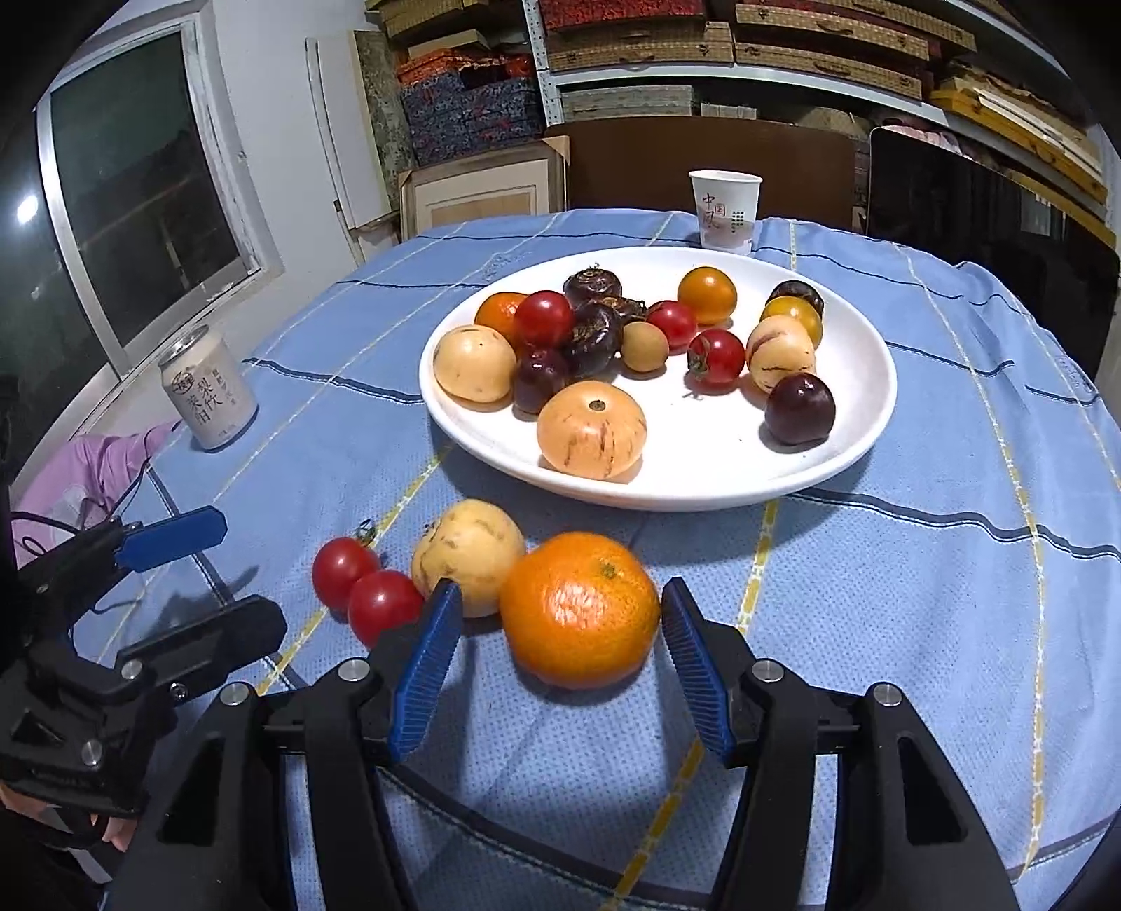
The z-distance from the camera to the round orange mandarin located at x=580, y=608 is 109 mm.
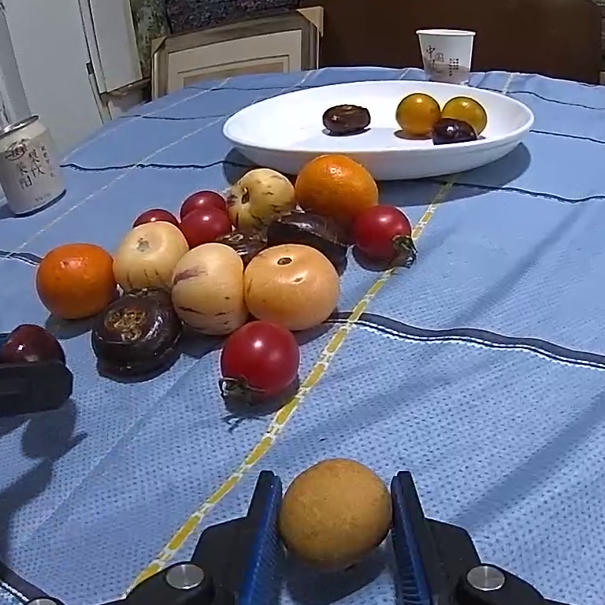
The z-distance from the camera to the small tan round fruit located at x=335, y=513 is 107 mm.
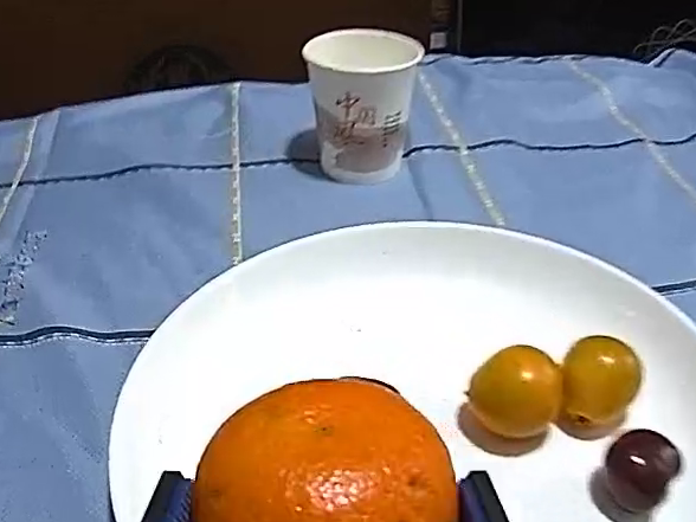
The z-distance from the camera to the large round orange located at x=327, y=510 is 103 mm.
